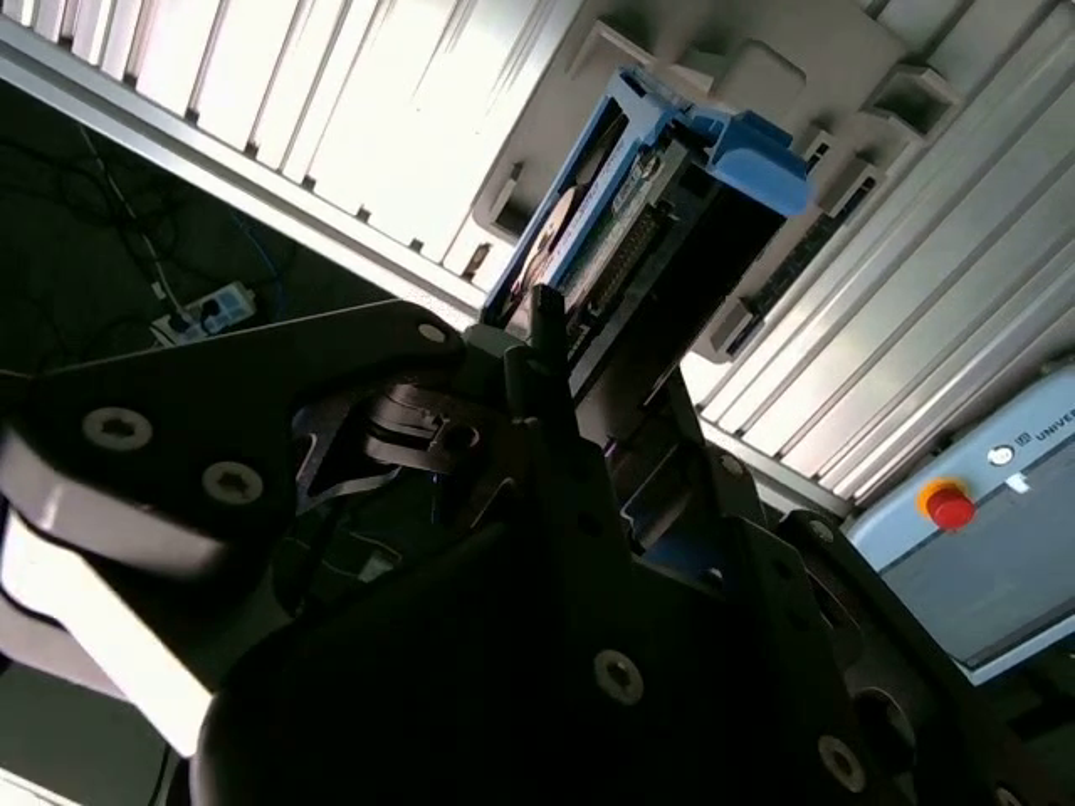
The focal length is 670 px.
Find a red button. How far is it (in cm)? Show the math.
Position in the image: (949, 507)
Endpoints: (934, 493), (965, 524)
Apparent size = √((965 - 934)² + (524 - 493)²) = 44 px
Actual size ≈ 3.1 cm
Depth = focal length · actual size / apparent size = 670 · 3.1 / 44 = 47.2 cm
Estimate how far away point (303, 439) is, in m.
0.092
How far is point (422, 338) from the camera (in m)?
0.109
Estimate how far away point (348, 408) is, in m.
0.097
